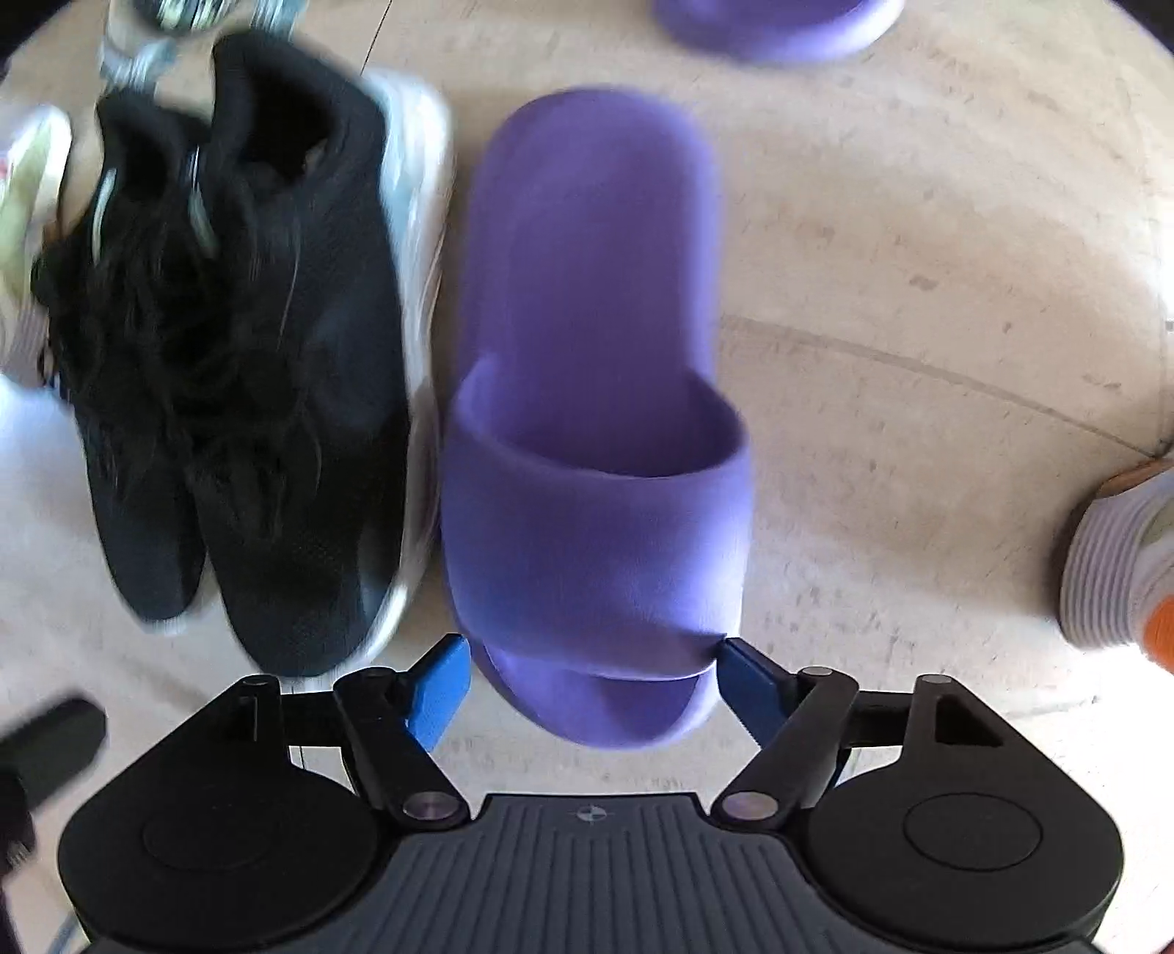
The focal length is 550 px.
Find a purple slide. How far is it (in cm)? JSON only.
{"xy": [596, 492], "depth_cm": 12.4}
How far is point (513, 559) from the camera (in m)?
0.132
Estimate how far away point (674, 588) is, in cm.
12.9
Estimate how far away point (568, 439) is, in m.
0.162
